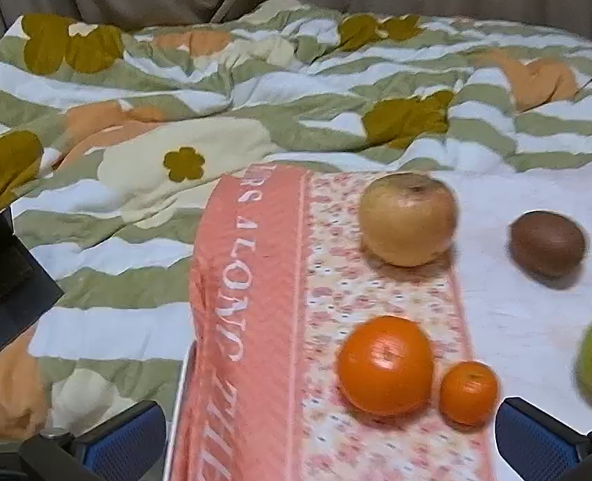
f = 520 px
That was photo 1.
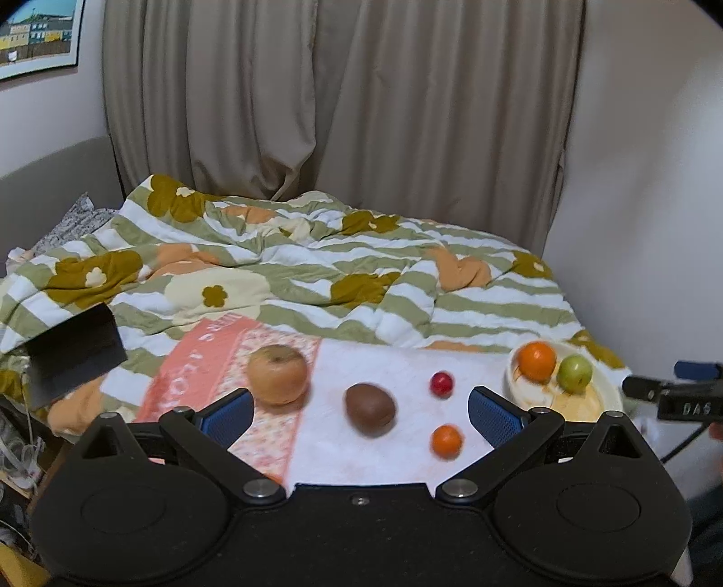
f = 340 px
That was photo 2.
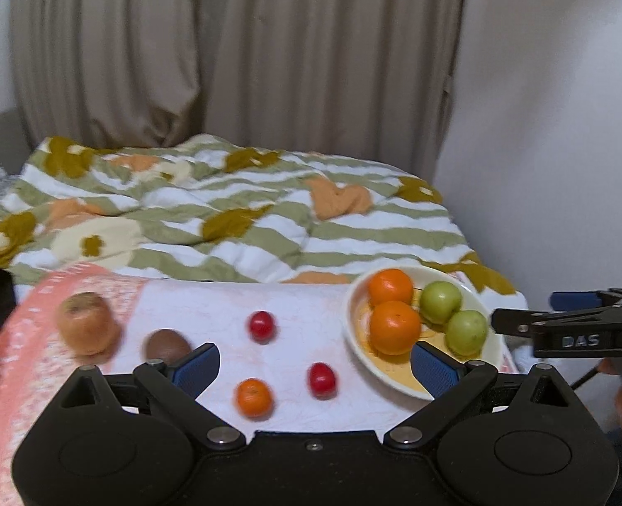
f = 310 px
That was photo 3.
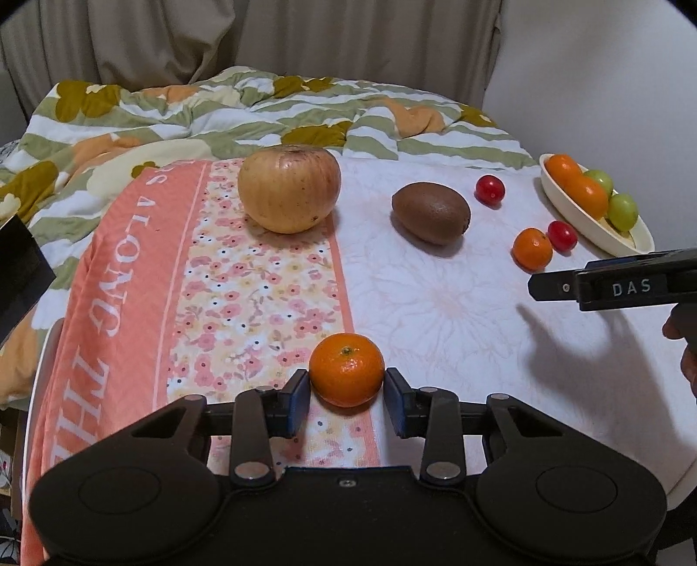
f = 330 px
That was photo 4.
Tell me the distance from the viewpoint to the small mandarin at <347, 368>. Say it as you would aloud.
fourteen centimetres
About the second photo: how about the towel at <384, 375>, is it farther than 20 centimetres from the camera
yes
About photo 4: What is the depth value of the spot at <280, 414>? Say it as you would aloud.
ten centimetres
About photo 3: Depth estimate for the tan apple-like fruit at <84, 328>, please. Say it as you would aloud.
twenty-four centimetres
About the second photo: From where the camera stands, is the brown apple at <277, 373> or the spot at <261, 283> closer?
the brown apple at <277, 373>
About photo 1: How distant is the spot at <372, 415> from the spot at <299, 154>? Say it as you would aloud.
fifty-nine centimetres
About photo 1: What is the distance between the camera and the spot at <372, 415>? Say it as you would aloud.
twenty-nine centimetres
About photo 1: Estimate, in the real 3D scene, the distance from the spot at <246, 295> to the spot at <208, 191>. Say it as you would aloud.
forty-four centimetres
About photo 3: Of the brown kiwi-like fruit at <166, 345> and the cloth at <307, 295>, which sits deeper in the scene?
the cloth
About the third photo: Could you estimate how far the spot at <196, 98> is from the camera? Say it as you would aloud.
one hundred seventeen centimetres
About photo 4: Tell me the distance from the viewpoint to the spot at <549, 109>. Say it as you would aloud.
eighty-five centimetres
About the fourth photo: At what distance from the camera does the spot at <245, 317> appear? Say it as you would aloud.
nineteen centimetres
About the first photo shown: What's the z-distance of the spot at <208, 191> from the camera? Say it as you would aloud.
seventy-seven centimetres
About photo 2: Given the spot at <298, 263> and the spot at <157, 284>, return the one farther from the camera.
the spot at <298, 263>
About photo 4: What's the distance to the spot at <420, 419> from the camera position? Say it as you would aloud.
ten centimetres
